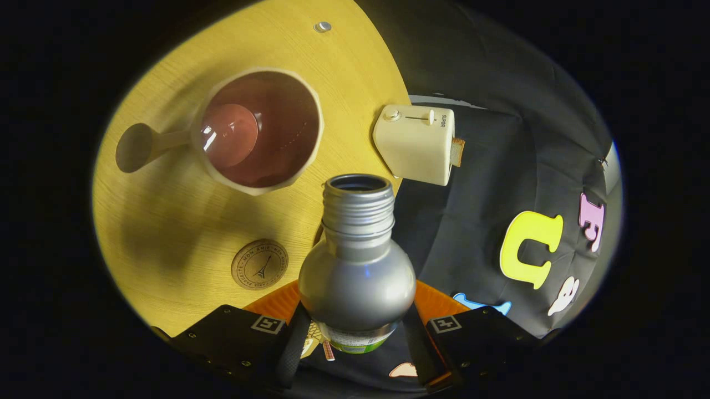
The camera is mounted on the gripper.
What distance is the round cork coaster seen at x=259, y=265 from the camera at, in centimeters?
23.2 cm.
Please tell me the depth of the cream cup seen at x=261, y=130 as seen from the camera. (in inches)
6.4 in.
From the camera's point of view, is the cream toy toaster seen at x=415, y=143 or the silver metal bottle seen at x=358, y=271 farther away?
The cream toy toaster.
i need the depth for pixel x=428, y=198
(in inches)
24.0 in.
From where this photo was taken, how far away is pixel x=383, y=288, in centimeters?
7.7 cm.
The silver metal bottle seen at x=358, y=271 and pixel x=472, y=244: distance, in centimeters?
58.5 cm.
